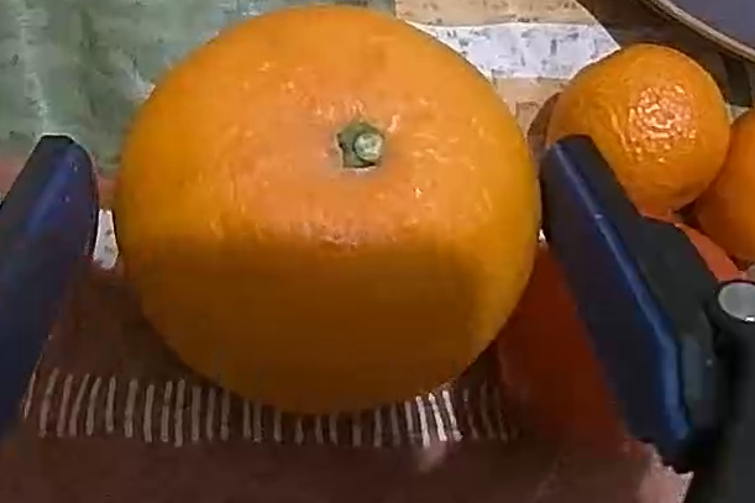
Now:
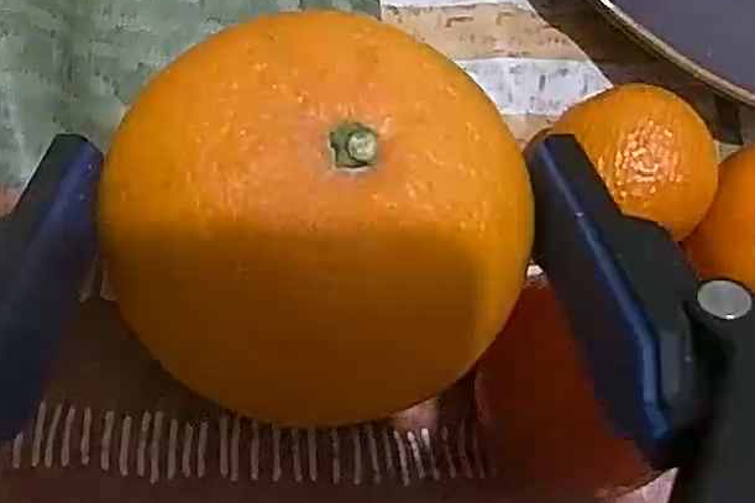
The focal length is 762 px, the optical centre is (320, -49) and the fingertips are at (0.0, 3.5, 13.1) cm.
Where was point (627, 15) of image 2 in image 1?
out of view
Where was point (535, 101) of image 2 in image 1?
[547, 65]
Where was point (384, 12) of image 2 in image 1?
out of view
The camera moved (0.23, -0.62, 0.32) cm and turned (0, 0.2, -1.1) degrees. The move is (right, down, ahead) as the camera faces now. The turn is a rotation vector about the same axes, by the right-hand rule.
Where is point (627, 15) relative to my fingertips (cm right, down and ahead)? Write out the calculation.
Match in image 1: out of view, so can't triangulate
Estimated depth ≈ 15.0 cm
Right of the camera ≈ 6.4 cm
Down from the camera ≈ 1.3 cm
Offset = (right, down, depth) - fingertips = (6.4, 1.3, 15.0) - (0.0, 3.5, 13.1) = (6.4, -2.2, 1.9) cm
Would closing now pinch that exact spot? no
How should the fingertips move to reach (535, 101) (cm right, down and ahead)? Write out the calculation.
Match in image 1: (547, 65)
Lens distortion: small
Corrected for the turn = (547, 65) rotated by (0, -0.2, 1.1) degrees = (542, 69)
Shift in y = 69 - 101 = -32 px
Pixels from centre = 69 - (-49) = 118 px
Depth = (focal length * move down - pixels from centre * move ahead) / shift = (762 * (-0.62) - 118 * 0.32) / (-32) = (-472.44 - 37.76) / (-32) = -510.2 / (-32) = 15.9 cm
Right of the camera ≈ 4.7 cm
Down from the camera ≈ 3.3 cm
Offset = (right, down, depth) - fingertips = (4.7, 3.3, 15.9) - (0.0, 3.5, 13.1) = (4.7, -0.2, 2.8) cm
Would closing now pinch that exact spot? no
